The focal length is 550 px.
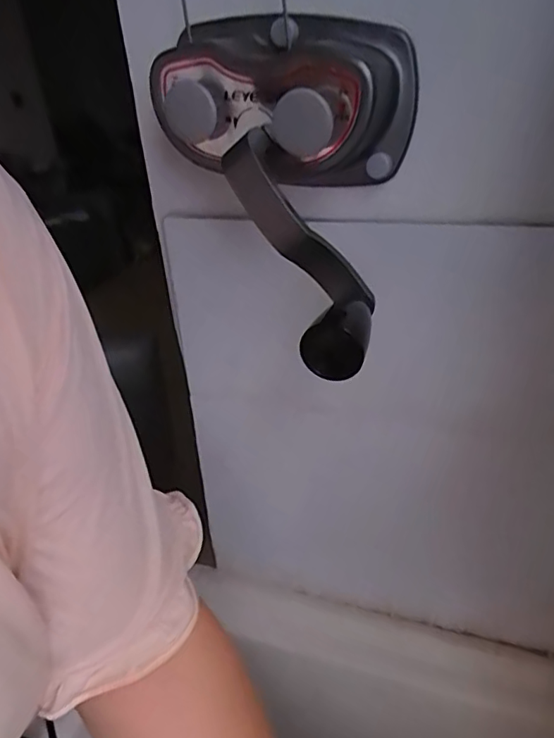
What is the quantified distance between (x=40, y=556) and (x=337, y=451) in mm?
231

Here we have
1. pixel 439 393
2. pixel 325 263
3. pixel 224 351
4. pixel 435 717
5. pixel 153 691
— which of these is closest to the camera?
pixel 325 263

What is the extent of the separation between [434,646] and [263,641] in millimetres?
149

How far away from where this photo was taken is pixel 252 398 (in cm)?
43.0

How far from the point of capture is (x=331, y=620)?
498 mm

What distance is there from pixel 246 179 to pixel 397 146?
0.089m

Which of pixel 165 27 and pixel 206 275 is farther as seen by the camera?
pixel 206 275

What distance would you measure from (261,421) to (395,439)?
10.7 cm

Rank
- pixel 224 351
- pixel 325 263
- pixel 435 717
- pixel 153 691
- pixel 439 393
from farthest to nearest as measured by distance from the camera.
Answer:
pixel 435 717, pixel 224 351, pixel 439 393, pixel 153 691, pixel 325 263

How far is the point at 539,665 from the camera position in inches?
17.93

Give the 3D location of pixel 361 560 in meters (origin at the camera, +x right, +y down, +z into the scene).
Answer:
(0.074, 0.168, 0.485)

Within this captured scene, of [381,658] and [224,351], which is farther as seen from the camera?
[381,658]

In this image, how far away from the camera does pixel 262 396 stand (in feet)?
1.395

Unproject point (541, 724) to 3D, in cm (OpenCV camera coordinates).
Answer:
(20.1, 27.1, 42.0)

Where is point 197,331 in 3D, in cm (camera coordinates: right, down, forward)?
(-6.0, -2.8, 41.3)

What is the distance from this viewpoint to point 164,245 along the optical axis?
0.392m

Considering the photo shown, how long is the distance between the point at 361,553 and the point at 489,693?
0.144 metres

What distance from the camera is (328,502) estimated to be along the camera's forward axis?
468 millimetres

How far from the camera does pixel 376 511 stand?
0.455m

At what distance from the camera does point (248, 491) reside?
0.493m

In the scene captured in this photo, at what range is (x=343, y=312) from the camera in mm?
289

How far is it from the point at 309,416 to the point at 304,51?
243mm

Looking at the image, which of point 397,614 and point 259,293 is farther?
point 397,614
